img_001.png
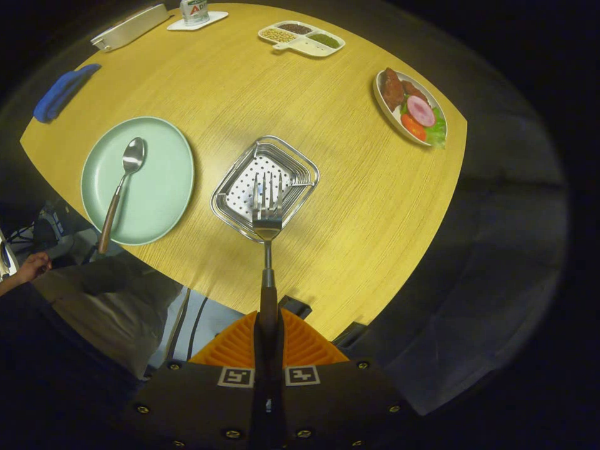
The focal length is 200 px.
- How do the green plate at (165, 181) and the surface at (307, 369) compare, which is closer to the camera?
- The surface at (307, 369)
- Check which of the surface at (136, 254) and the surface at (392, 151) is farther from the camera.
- The surface at (392, 151)
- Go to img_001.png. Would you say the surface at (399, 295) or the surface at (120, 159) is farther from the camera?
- The surface at (399, 295)
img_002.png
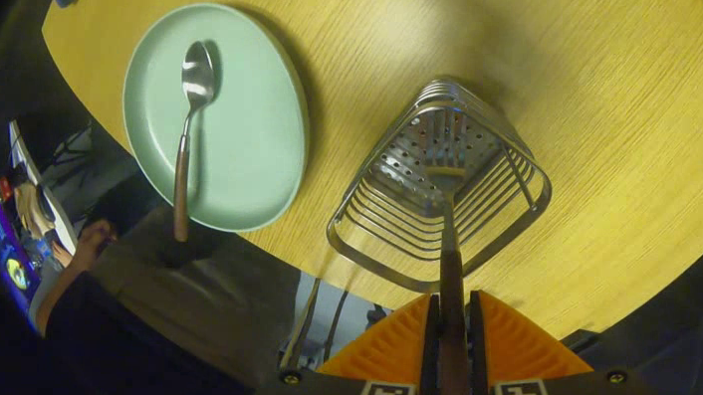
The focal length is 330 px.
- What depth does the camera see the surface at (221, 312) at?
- ~44.0 cm
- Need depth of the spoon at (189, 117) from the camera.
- ~25.9 cm
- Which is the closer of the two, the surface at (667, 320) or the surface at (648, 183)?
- The surface at (648, 183)
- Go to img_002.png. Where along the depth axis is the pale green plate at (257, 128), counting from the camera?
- ~25.9 cm
